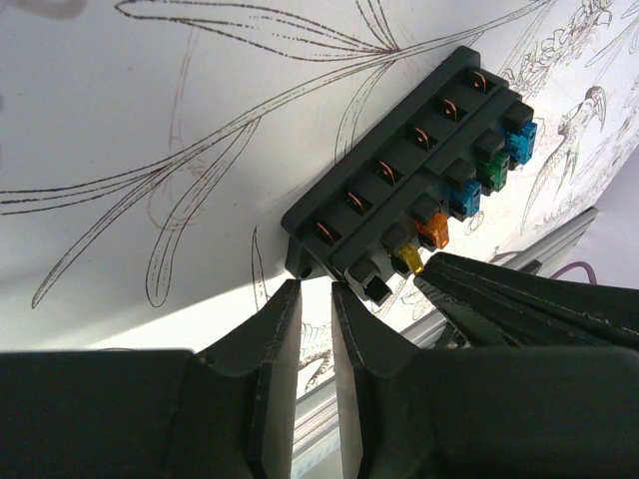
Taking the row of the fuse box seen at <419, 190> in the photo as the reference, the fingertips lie below it.
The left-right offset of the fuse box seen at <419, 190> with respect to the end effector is 40 millimetres right.
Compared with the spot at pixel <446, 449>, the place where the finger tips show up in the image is higher.
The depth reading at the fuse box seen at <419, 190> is 133 millimetres.
